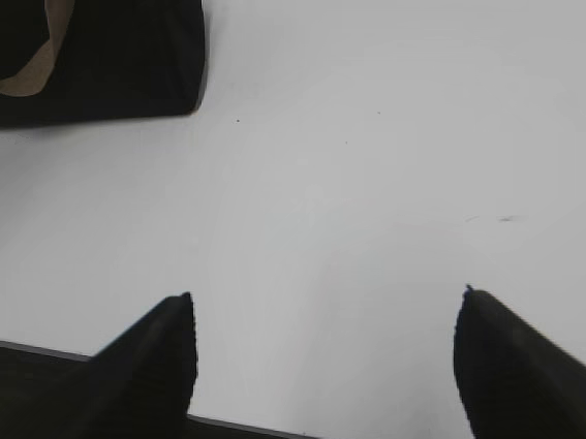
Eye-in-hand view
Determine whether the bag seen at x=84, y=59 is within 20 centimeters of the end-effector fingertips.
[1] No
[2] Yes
[1]
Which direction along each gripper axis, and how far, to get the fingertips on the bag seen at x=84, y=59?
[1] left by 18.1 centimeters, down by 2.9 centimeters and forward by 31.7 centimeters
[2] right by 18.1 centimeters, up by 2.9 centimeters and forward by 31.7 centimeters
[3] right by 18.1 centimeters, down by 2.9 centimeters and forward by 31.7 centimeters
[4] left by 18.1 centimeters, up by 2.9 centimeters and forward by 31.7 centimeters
[4]
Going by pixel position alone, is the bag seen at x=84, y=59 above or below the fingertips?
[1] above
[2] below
[1]
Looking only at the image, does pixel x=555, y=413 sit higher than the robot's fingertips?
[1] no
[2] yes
[1]
